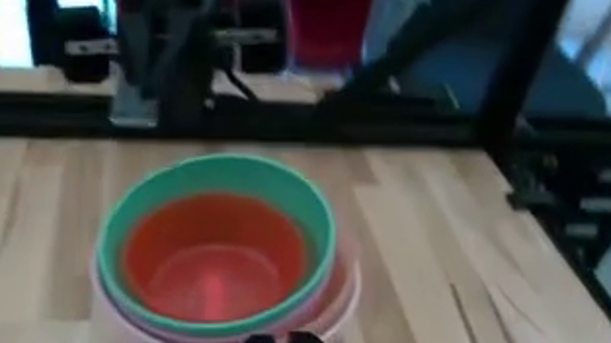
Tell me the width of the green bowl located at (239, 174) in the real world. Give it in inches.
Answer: 6.0 in
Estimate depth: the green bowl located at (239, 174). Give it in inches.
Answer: 17.9 in
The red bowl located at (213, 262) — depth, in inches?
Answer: 18.5 in
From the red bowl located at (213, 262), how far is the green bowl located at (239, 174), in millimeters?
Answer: 67 mm
